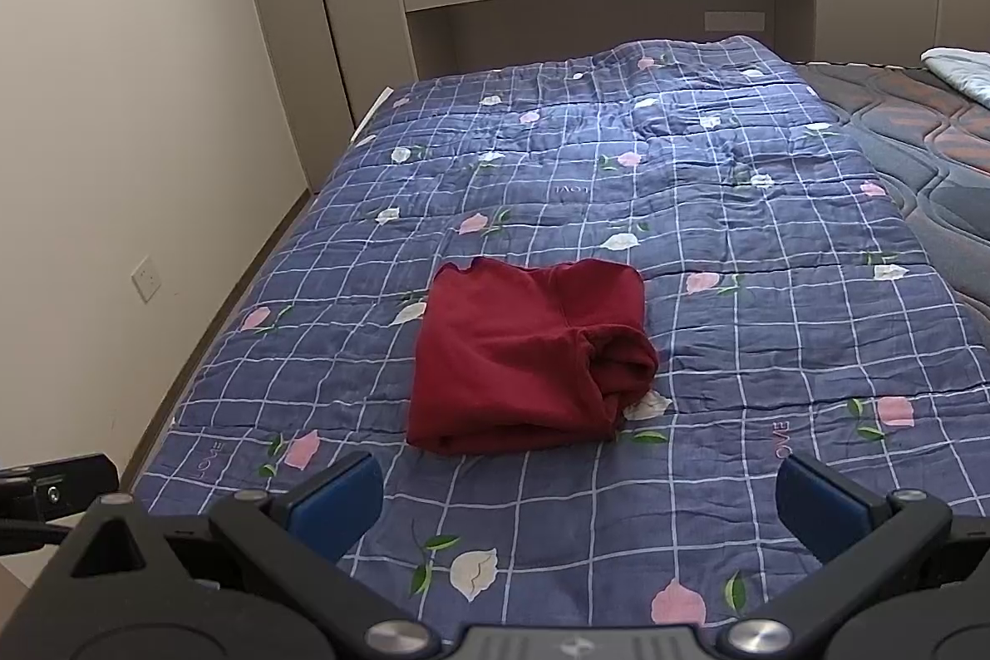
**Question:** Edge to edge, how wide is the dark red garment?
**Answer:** 234 mm

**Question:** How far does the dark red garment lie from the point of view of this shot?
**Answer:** 597 mm

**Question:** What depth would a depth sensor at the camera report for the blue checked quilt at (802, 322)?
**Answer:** 648 mm

